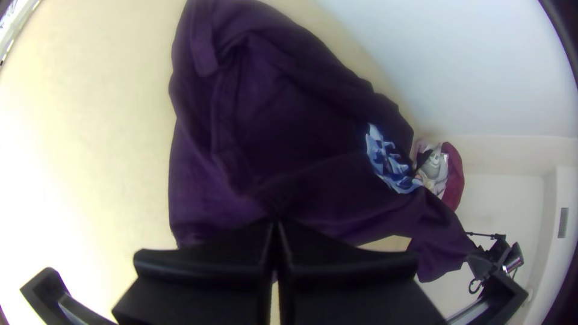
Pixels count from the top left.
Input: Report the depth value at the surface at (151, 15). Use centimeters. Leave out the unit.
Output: 15.6
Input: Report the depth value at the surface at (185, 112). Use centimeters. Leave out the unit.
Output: 18.3
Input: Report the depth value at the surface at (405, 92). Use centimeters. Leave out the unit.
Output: 68.2
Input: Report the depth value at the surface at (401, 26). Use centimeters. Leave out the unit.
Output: 38.4
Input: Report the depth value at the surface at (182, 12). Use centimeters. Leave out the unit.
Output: 17.8
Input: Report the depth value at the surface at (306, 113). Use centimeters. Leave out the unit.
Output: 28.0
